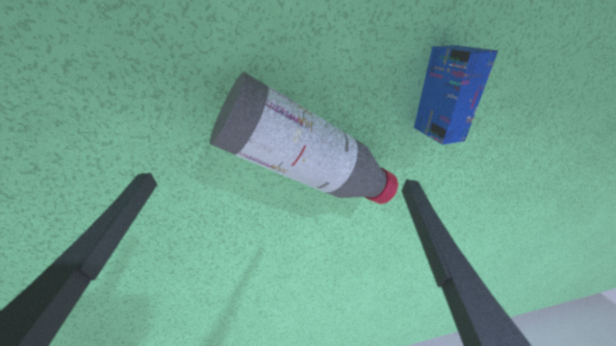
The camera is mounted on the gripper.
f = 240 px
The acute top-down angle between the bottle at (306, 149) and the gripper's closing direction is 33°.
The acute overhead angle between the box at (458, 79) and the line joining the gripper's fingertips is 87°.
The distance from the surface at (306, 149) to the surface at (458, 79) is 4.6 inches.
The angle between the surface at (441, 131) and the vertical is 1°.
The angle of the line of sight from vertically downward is 36°.
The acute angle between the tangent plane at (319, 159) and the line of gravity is 79°.
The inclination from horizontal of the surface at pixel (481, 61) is 0°.
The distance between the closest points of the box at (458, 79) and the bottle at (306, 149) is 1.6 inches.
